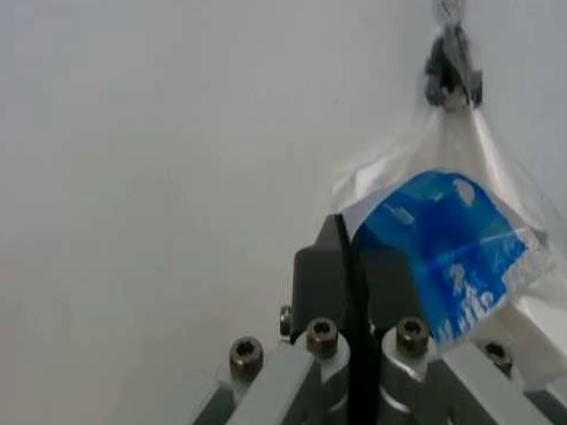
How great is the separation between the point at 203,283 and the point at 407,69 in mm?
282

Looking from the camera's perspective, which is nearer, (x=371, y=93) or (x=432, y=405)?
(x=432, y=405)

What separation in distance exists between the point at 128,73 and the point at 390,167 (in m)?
0.276

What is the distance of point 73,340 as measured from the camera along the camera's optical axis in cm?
38.8

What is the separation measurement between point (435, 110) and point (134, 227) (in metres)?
0.331

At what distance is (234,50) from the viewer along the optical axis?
0.391 metres

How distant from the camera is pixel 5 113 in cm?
36.9

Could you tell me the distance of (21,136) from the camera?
37.2 cm

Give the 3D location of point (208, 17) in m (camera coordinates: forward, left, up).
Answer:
(0.386, 0.073, 0.145)

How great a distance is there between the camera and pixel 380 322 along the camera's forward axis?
0.298 ft

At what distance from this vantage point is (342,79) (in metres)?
0.405

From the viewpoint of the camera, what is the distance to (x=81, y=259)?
0.385 meters

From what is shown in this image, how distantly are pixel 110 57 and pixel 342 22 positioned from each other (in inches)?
9.15

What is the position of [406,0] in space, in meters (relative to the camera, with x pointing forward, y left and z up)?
(0.409, -0.135, 0.174)

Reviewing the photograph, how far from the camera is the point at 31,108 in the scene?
1.220 feet

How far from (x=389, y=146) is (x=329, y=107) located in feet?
0.246

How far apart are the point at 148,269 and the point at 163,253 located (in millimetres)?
19

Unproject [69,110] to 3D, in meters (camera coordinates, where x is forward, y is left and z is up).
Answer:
(0.376, 0.203, 0.072)

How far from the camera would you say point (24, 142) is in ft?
1.223

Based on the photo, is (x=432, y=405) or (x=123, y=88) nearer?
(x=432, y=405)
